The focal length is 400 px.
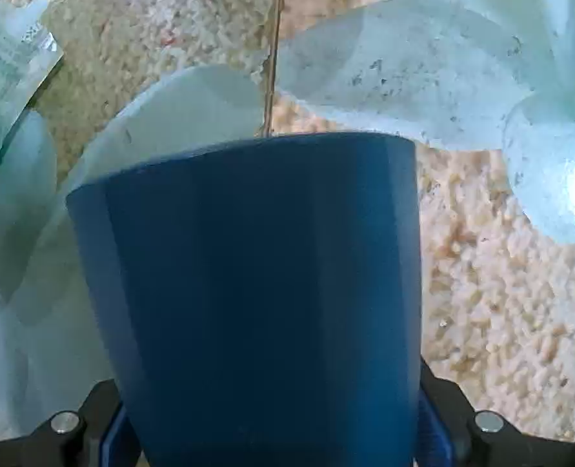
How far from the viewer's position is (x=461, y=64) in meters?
0.12

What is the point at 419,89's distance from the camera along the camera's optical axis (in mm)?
123

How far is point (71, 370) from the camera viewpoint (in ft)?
0.47

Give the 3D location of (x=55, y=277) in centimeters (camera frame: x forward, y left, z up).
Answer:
(14.3, 9.6, -1.8)

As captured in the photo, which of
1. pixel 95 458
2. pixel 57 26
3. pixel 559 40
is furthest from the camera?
pixel 57 26

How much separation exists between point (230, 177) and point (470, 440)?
7.2 centimetres

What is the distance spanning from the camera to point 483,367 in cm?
12.0

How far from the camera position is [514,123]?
4.64 inches

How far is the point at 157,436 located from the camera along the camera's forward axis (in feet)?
0.22

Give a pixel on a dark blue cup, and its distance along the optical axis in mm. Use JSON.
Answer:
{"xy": [262, 318], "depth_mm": 54}

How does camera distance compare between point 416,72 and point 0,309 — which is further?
point 0,309

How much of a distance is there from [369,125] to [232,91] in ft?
0.16

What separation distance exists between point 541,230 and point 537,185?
0.02m

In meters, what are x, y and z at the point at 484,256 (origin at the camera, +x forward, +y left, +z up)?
(0.120, -0.065, -0.007)

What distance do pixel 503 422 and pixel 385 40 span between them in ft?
0.40

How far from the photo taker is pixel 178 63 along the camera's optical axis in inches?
5.30

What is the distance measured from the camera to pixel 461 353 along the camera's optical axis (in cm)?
12.1

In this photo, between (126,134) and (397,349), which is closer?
(397,349)
